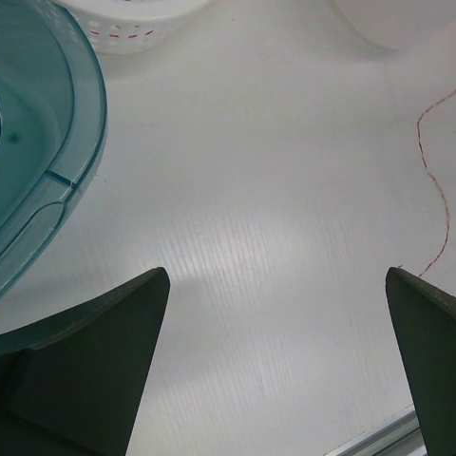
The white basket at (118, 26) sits 0.17 metres from the gripper's fingertips.
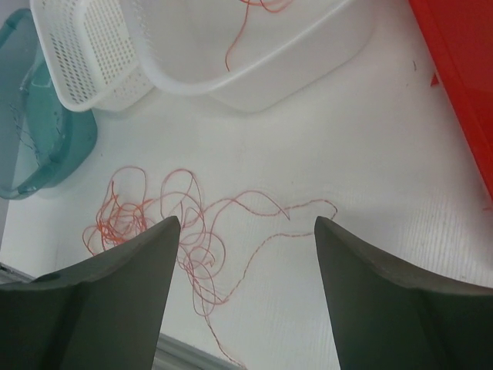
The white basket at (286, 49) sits 0.20 metres from the gripper's fingertips.
